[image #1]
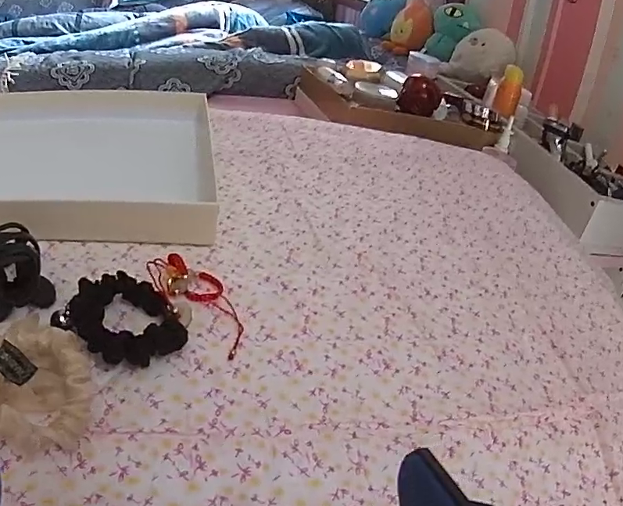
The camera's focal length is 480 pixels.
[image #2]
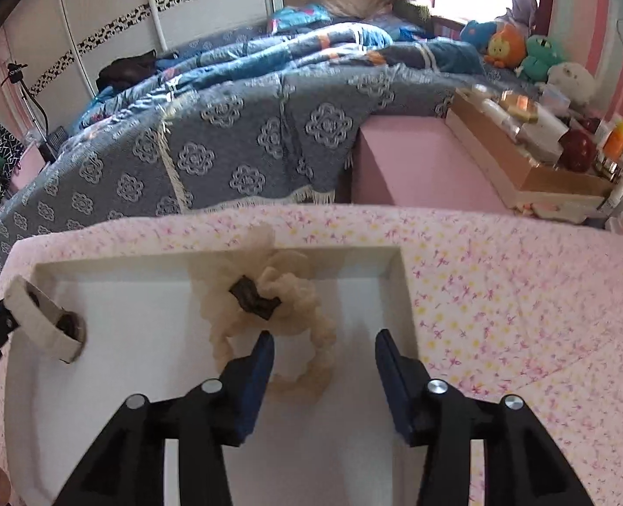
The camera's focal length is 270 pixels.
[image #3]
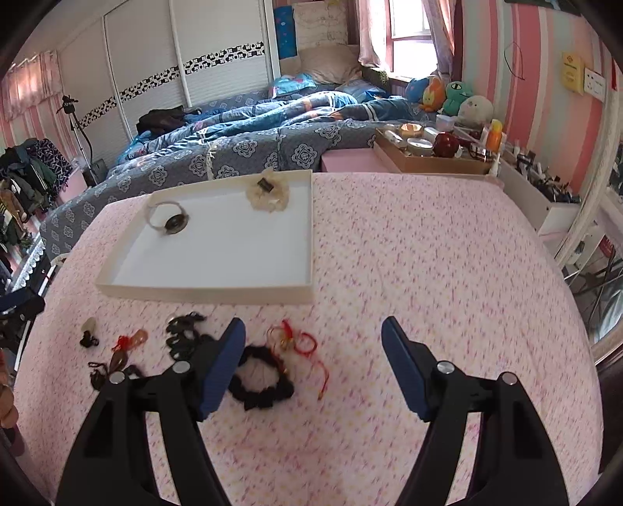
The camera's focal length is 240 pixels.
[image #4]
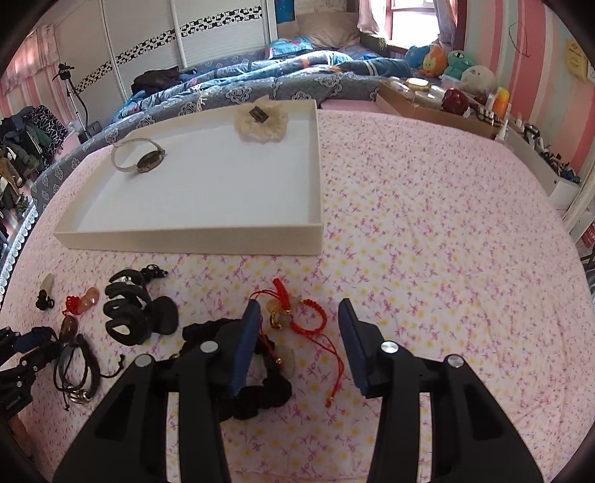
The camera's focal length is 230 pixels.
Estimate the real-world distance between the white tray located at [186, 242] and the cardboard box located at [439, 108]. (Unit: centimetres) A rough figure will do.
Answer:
59 centimeters
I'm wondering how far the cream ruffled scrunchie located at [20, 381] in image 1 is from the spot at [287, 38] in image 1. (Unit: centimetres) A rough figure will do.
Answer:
108 centimeters
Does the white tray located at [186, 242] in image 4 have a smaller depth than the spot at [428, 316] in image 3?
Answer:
yes
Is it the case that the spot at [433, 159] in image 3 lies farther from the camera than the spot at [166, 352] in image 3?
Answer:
yes
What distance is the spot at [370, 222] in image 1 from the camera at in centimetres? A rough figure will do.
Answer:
41 centimeters
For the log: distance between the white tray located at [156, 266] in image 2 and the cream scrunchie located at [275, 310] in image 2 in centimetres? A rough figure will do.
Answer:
9 centimeters
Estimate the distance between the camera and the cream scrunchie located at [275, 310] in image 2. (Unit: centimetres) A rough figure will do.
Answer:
14 centimeters
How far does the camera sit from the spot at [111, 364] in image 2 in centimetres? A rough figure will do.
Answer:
14 centimeters
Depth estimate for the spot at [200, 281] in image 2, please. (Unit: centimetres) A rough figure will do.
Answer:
16 centimeters
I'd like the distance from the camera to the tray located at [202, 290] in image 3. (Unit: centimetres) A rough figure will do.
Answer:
24 centimeters
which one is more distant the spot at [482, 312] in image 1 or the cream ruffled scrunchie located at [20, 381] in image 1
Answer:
the spot at [482, 312] in image 1
